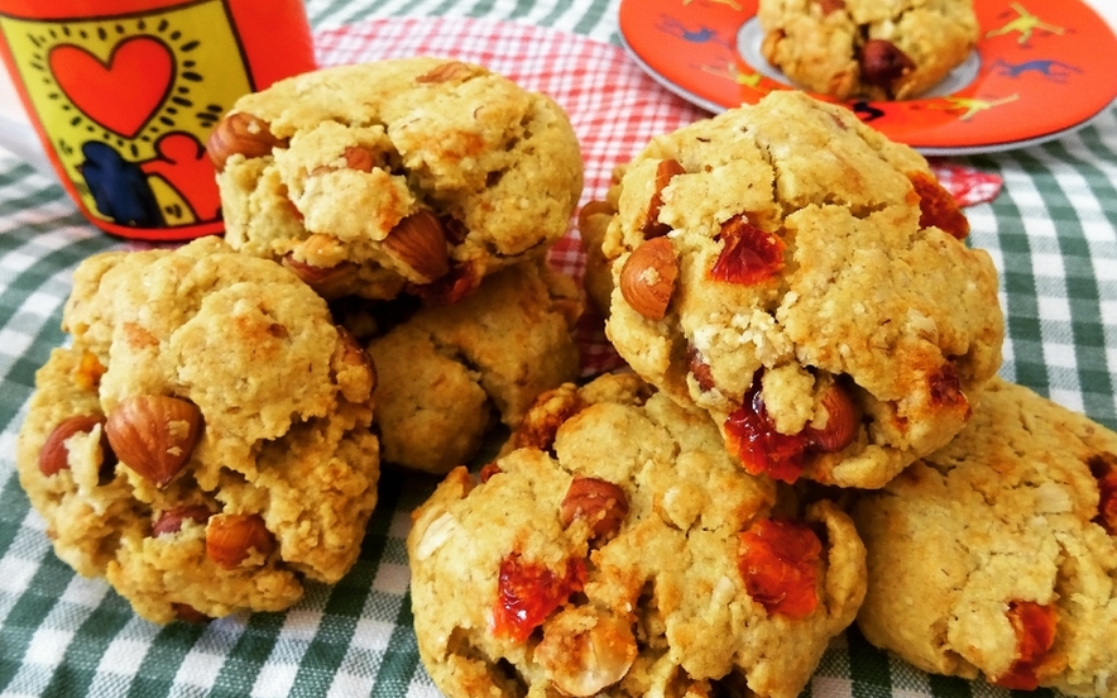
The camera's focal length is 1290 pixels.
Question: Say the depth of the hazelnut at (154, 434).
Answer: 191 millimeters

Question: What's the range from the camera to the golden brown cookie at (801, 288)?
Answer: 184 millimeters

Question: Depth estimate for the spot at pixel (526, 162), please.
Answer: 215 millimeters

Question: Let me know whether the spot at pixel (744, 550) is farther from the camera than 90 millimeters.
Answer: Yes

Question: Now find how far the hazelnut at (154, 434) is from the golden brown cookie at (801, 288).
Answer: 97 millimeters

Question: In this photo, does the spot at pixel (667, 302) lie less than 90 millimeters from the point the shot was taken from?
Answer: No

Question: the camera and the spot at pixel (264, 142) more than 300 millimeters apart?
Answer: No

